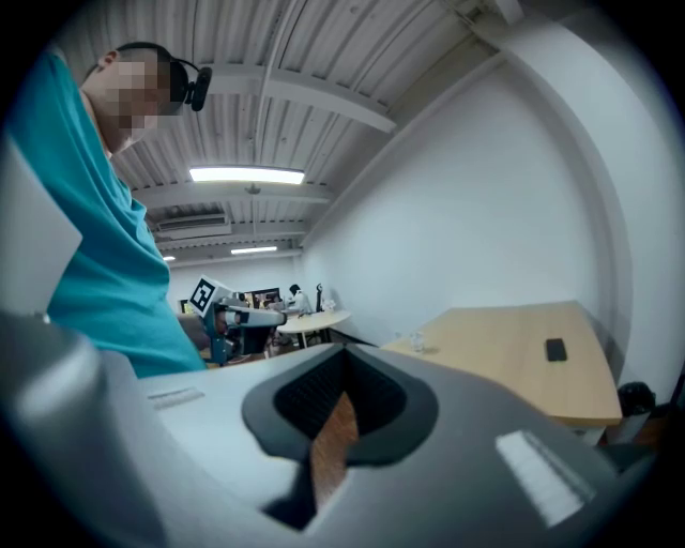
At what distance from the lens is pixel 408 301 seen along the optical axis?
175.2cm

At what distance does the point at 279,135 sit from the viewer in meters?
1.51

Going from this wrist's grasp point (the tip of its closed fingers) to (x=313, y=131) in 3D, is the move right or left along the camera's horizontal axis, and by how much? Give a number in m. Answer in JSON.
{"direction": "left", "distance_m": 0.361}

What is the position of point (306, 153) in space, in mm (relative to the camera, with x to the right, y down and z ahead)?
(-514, -1611, 1924)

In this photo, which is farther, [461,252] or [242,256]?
[242,256]

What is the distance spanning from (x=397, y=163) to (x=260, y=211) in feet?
9.64

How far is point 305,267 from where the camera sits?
5.10m

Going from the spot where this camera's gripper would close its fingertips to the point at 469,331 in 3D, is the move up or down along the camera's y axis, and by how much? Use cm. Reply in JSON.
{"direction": "down", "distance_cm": 29.1}

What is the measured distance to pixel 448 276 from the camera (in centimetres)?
129.7

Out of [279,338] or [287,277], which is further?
[287,277]

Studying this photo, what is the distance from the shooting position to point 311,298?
4.97 meters

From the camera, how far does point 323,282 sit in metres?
3.90

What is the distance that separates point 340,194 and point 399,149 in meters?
1.19

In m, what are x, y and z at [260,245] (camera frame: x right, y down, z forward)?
(-2.778, -0.817, 5.020)

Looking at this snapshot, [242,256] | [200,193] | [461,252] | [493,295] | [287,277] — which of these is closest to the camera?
[493,295]

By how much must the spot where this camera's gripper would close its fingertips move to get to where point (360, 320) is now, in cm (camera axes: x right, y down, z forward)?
(28.7, 81.5, 259.0)

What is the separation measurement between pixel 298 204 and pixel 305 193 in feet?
3.00

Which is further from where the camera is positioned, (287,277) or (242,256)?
(287,277)

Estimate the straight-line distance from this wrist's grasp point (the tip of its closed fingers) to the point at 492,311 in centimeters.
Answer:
132.3

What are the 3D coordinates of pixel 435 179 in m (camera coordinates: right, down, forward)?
(0.830, -0.828, 1.247)

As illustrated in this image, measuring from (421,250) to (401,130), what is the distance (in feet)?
4.14

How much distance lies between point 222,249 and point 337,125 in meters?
4.80

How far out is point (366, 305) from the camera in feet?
8.14

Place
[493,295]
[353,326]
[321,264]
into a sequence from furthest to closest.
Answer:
1. [321,264]
2. [353,326]
3. [493,295]

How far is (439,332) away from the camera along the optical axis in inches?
34.02

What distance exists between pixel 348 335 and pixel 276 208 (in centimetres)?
311.9

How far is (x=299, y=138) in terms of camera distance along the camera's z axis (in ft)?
5.33
